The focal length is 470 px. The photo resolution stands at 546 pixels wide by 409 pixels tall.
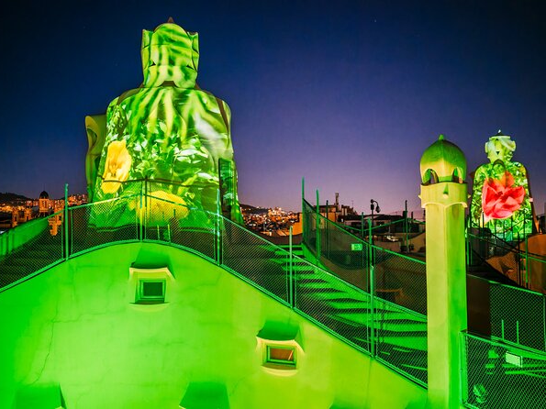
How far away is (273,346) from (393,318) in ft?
7.95

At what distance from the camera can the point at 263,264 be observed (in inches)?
393

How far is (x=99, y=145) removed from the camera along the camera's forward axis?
15.6m

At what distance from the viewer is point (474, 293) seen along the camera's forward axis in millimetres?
10774

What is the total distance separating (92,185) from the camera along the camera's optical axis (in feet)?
50.4

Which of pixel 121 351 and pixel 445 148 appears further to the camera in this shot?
pixel 121 351

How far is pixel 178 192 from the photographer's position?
12.6 metres

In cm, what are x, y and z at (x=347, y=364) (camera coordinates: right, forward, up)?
(134, 837, -289)

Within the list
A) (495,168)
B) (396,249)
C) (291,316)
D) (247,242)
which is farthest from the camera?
(495,168)

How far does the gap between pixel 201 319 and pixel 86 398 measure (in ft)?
9.41

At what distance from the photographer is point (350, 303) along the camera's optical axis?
9506 mm

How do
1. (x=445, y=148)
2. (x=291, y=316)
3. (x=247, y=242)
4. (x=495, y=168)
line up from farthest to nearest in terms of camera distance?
1. (x=495, y=168)
2. (x=247, y=242)
3. (x=291, y=316)
4. (x=445, y=148)

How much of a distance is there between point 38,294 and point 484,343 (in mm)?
8903

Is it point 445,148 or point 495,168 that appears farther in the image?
point 495,168

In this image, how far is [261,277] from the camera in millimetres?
9662

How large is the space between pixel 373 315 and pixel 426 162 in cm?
294

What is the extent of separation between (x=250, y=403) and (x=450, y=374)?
12.7 ft

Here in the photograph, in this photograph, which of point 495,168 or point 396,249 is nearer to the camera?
point 396,249

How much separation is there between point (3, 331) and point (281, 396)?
580 centimetres

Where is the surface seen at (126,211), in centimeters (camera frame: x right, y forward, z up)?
(-377, 1204, -18)

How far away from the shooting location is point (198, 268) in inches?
375

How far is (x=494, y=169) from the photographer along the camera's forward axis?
2132 cm

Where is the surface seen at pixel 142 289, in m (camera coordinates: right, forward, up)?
(-2.69, 9.66, -1.75)
